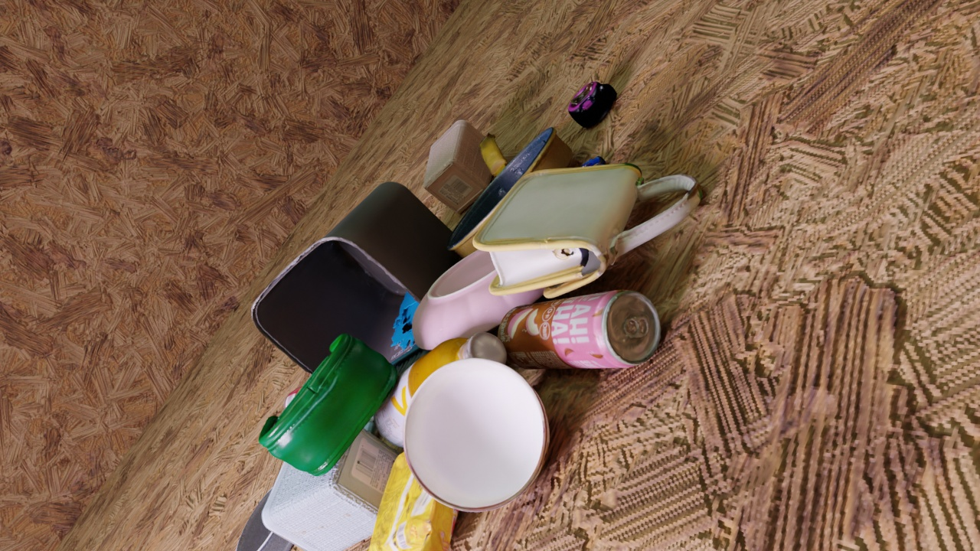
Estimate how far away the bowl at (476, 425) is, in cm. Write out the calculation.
Edge pixels: (476, 358), (476, 511)
Physical size: about 12.1 cm
Size in pixels = 511 - 358 = 153 px
Focal length: about 700 px
Distance from the camera = focal length * physical size / size in pixels = 700 * 12.1 / 153 = 55.4 cm
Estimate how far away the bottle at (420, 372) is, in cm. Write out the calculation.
Edge pixels: (377, 432), (495, 336)
Physical size: about 14.1 cm
Size in pixels = sqrt((495 - 377)^2 + (432 - 336)^2) = 152 px
Distance from the camera = focal length * physical size / size in pixels = 700 * 14.1 / 152 = 64.9 cm
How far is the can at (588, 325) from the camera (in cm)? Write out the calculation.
Edge pixels: (498, 329), (660, 329)
Physical size: about 13.1 cm
Size in pixels = 660 - 498 = 162 px
Distance from the camera = focal length * physical size / size in pixels = 700 * 13.1 / 162 = 56.6 cm
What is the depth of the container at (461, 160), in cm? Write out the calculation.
Edge pixels: (483, 134), (429, 193)
Physical size: about 12.7 cm
Size in pixels = sqrt((483 - 429)^2 + (193 - 134)^2) = 80 px
Distance from the camera = focal length * physical size / size in pixels = 700 * 12.7 / 80 = 111.1 cm
